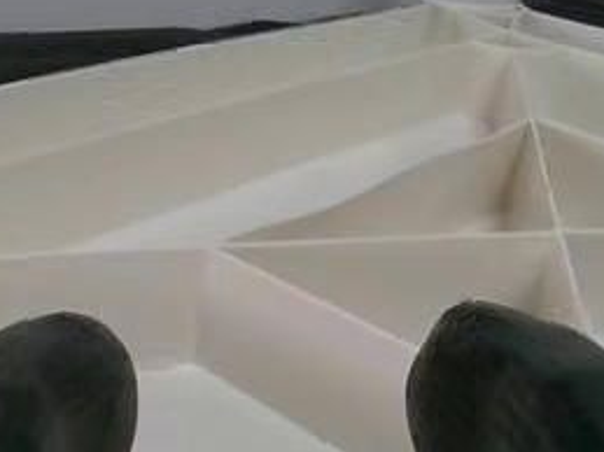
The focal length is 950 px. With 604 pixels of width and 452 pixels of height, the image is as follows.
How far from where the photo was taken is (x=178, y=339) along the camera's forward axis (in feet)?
0.699

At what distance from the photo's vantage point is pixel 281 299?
20.8 centimetres

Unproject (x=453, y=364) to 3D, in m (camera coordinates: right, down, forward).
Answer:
(0.014, 0.013, 0.092)

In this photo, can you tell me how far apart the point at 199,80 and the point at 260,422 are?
0.610 feet

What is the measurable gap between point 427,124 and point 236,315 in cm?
18.9

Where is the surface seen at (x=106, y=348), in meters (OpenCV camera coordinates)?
(-0.020, 0.013, 0.097)

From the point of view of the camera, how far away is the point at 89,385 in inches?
3.47

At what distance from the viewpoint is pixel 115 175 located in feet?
0.913

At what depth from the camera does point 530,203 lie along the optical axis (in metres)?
0.323

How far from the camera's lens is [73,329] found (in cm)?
9.3

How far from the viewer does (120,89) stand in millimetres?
323

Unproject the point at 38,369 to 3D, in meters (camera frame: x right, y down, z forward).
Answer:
(-0.023, 0.013, 0.081)

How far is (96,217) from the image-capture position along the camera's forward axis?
0.889 feet

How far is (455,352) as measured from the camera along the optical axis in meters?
0.092
